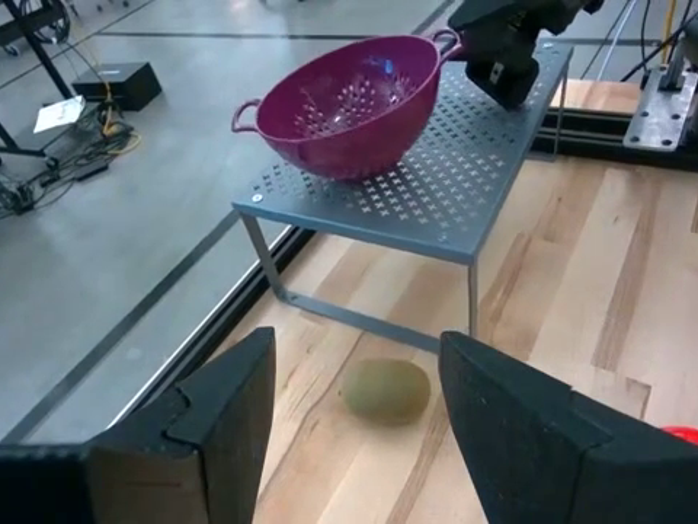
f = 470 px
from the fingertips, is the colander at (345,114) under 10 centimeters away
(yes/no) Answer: No
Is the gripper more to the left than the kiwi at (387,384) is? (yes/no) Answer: Yes
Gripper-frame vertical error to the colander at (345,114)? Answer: The gripper should go 1.6 inches up.
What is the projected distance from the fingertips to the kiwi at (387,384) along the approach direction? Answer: 8.4 inches more.
